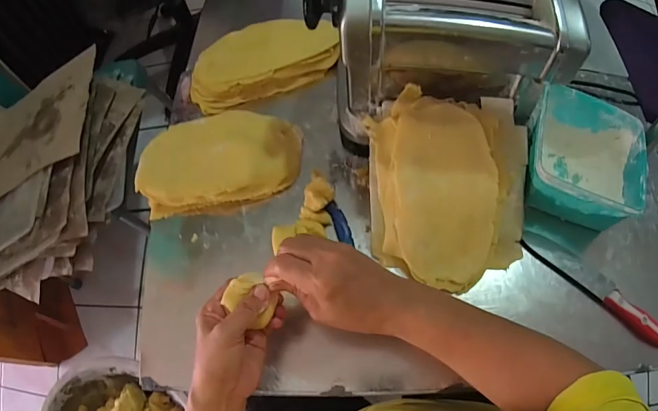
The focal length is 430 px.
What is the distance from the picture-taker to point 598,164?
469 mm

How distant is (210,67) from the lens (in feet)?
1.755

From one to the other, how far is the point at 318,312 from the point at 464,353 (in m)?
0.127

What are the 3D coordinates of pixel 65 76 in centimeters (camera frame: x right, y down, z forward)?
(-56.0, -30.4, 75.6)

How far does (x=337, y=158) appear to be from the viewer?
516 mm

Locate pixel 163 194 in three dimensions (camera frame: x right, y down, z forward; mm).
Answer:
(-197, -19, 481)

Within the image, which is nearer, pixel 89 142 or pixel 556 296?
pixel 556 296

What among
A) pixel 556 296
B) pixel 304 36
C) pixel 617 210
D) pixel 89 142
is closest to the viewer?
pixel 617 210

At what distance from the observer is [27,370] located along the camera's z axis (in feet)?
3.679

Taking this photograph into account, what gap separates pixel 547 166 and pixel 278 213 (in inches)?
13.39

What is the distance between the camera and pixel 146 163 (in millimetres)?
484

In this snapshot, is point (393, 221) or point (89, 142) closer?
point (393, 221)

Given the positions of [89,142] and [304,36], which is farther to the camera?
[89,142]

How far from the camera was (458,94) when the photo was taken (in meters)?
0.466

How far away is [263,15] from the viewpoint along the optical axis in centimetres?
67.3

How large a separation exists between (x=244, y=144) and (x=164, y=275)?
17.9cm

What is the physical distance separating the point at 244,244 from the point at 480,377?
29.2cm

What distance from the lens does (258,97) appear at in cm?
55.8

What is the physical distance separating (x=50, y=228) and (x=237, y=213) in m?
0.384

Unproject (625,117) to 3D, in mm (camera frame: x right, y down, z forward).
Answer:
(356, -125, 419)

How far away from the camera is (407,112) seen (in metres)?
0.439

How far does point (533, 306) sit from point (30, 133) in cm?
92.2

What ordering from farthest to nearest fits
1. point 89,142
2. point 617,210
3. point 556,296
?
point 89,142 > point 556,296 > point 617,210
